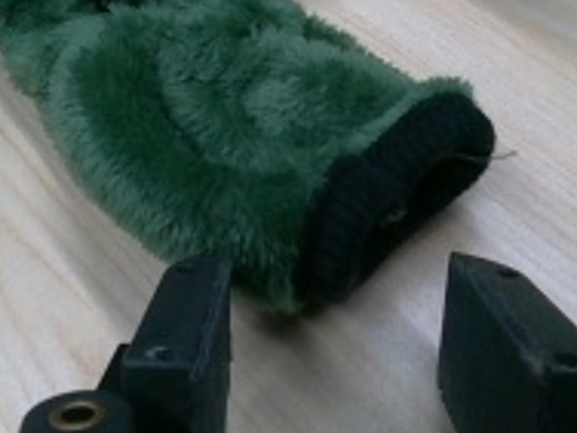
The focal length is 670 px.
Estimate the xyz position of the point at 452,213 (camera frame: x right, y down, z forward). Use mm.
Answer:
(32, 0, 131)

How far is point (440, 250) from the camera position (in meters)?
0.127

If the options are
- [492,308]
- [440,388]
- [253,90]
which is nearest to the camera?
[492,308]

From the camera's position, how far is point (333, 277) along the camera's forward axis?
0.107 meters

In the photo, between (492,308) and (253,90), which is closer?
(492,308)

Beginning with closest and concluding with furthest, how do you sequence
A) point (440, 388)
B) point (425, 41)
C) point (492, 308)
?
point (492, 308), point (440, 388), point (425, 41)

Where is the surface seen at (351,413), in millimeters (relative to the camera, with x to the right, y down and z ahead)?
(11, 33, 111)

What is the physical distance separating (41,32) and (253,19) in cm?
4.9

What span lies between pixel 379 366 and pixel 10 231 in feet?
0.268

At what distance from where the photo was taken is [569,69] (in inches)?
5.79

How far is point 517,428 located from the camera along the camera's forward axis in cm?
6.9

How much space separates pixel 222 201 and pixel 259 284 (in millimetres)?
13

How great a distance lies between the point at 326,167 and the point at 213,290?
0.093 ft

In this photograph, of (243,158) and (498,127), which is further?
(498,127)

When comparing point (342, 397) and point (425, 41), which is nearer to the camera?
point (342, 397)

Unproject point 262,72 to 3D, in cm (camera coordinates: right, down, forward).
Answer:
(-0.5, -2.7, 13.0)

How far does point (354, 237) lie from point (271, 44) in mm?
51

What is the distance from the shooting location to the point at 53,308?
12.8 cm

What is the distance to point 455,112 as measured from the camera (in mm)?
104

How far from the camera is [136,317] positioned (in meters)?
0.125

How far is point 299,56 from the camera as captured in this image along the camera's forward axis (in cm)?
11.9

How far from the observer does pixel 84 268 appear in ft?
0.435

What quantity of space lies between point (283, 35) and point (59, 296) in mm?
67
